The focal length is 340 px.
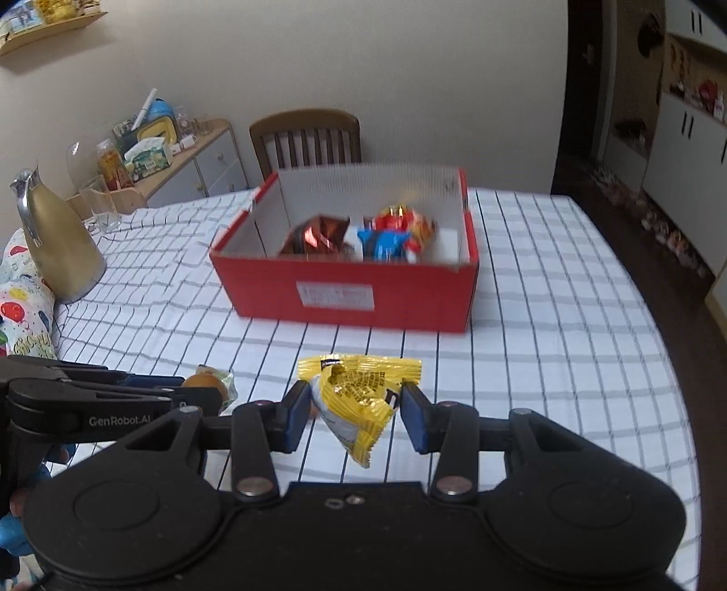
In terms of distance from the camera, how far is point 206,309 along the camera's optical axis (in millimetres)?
438

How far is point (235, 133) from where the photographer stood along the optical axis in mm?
1150

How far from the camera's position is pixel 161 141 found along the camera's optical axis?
82.4 centimetres

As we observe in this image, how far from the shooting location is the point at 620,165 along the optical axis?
190.2 centimetres

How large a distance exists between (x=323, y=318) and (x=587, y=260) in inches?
15.74

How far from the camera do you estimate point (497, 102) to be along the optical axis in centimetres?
96.2

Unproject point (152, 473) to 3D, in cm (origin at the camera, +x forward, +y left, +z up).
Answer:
(5.4, 4.1, -3.3)

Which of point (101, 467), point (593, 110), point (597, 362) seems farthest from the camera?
point (593, 110)

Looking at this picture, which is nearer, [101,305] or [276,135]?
[101,305]

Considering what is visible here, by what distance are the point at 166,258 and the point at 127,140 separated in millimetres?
685

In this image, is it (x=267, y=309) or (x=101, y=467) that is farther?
(x=267, y=309)

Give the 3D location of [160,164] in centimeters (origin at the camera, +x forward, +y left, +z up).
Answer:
(84.0, 60.0, 44.4)

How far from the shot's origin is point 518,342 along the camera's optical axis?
347mm

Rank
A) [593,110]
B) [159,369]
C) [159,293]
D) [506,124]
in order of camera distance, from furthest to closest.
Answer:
[593,110] > [506,124] > [159,293] > [159,369]

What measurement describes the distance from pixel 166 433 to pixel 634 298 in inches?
20.99

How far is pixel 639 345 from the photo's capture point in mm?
312

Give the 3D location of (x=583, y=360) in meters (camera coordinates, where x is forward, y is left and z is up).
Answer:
(0.316, -0.255, -0.057)

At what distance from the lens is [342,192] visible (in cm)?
48.3

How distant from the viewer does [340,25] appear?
0.825 m

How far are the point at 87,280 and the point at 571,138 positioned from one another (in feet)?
10.839

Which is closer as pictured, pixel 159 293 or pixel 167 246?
pixel 159 293

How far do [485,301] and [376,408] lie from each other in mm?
308

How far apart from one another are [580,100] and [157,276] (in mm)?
3152
